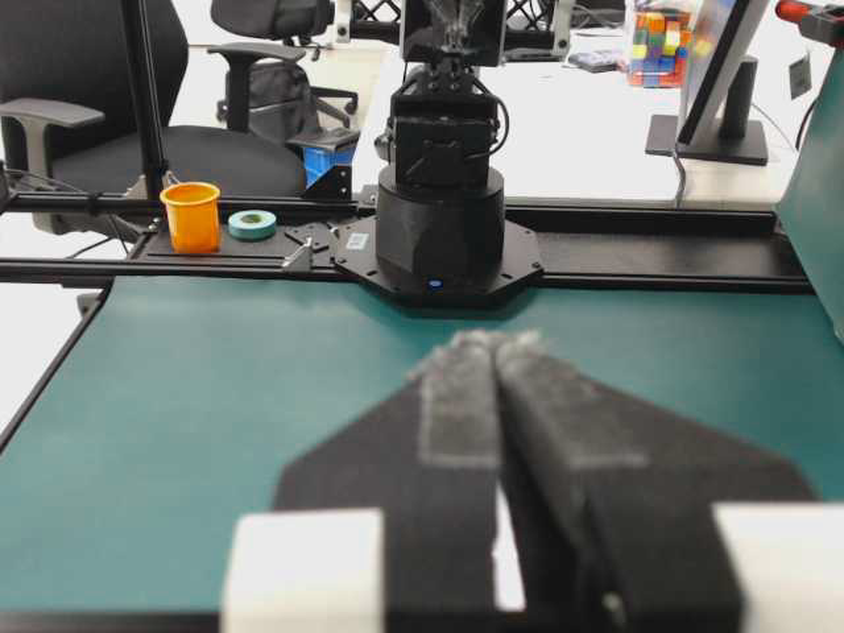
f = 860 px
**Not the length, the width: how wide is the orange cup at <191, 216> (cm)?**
5

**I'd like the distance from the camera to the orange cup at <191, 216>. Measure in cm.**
80

